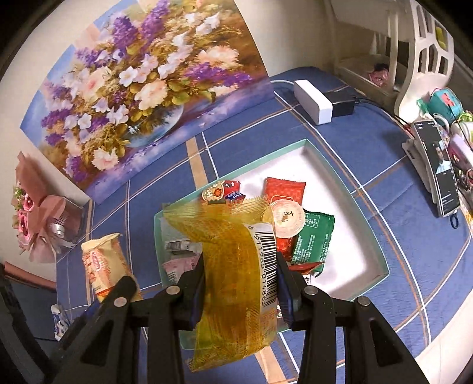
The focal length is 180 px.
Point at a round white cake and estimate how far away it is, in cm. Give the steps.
Position in the image: (287, 219)
Edges: (273, 201), (298, 233)
Span in pixels = sqrt((298 - 273)**2 + (233 - 201)**2) = 41 px
Real span ~ 4.7 cm
Distance from the camera = focal length * real span / span in pixels = 180 * 4.7 / 41 = 20.6 cm
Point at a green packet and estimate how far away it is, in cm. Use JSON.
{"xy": [315, 239], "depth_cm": 20.2}
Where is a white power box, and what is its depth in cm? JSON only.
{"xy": [313, 102], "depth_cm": 26.9}
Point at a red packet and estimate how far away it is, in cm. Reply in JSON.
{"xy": [285, 188], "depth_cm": 26.2}
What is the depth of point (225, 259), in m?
0.09
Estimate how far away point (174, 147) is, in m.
0.40
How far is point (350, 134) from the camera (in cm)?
26.8
